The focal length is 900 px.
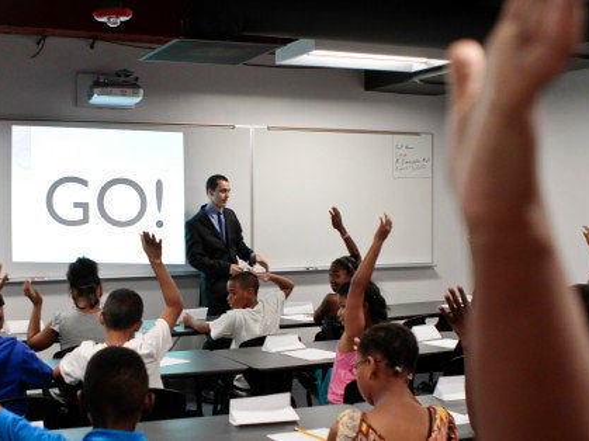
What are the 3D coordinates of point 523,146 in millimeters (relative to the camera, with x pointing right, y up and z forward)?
(79, 26, 309)

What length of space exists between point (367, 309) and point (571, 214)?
4890mm

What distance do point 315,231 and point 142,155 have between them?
6.29 ft

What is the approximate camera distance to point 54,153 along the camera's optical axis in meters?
7.85

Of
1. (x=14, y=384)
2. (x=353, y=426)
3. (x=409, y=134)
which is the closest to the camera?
(x=353, y=426)

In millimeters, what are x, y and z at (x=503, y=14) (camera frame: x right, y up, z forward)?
(76, 75, 323)

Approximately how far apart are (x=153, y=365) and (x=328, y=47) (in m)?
2.87

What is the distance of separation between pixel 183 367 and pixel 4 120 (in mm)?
3765

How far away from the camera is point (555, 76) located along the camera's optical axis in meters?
0.31

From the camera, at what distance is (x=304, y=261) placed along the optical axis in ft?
29.4

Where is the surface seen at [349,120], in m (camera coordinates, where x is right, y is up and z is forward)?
(0.57, 1.04, 9.26)

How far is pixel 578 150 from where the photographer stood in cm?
874

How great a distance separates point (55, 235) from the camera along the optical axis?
309 inches

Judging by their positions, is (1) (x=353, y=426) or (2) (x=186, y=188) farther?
(2) (x=186, y=188)

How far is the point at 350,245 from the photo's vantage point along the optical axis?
671 centimetres

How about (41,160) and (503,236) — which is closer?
(503,236)

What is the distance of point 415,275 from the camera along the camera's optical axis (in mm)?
9648

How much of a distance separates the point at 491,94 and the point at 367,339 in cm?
250

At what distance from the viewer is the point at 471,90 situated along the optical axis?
41cm

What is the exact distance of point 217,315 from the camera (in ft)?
26.5

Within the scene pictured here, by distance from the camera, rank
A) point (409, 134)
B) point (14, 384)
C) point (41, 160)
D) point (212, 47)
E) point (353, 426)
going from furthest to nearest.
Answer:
point (409, 134) > point (41, 160) > point (212, 47) > point (14, 384) > point (353, 426)

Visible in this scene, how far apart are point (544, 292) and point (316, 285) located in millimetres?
8765

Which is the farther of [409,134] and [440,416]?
[409,134]
